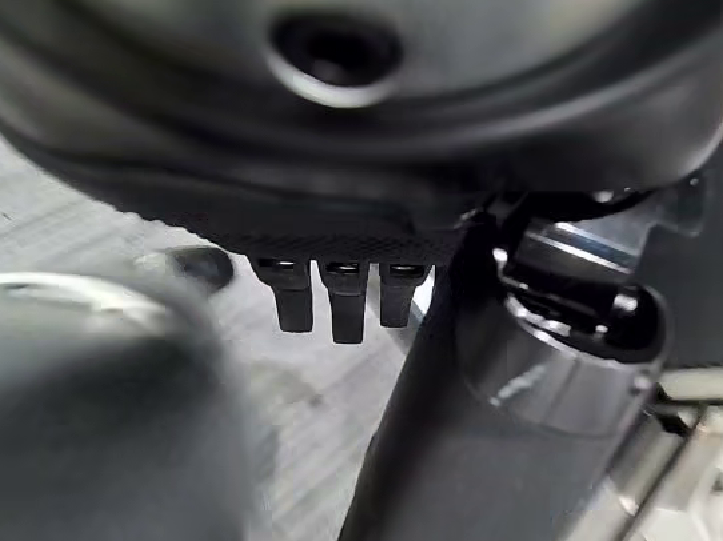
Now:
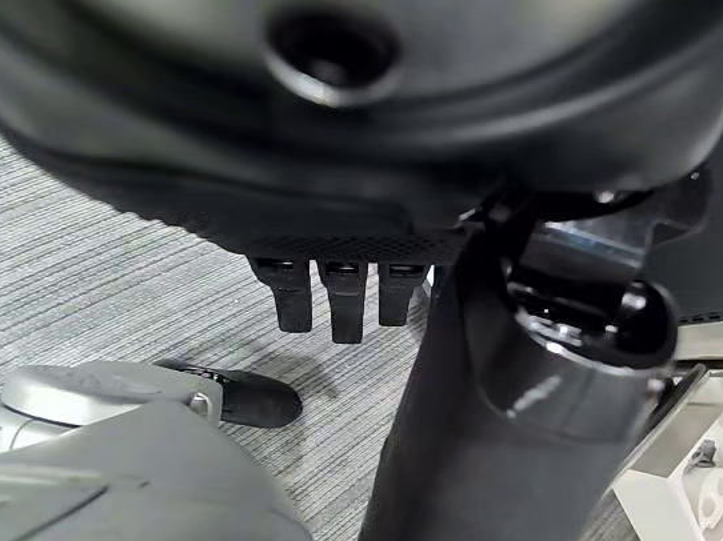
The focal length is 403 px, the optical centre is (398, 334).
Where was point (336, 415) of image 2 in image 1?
hidden
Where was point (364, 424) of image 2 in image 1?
hidden
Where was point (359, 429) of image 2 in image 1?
hidden
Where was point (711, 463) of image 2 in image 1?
out of view
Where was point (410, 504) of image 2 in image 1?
on the gripper
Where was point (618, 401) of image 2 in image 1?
on the gripper
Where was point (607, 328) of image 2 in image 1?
on the gripper
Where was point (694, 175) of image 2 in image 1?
on the gripper
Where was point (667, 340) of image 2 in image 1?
on the gripper
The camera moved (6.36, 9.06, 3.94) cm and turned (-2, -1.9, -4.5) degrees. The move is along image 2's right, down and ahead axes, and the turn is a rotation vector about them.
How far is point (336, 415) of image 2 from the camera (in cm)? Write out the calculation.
Same point in image 1: hidden, so can't triangulate
Depth by eye ≈ 65.0 cm
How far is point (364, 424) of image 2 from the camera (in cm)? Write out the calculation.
Same point in image 1: hidden, so can't triangulate
Depth by eye ≈ 66.6 cm
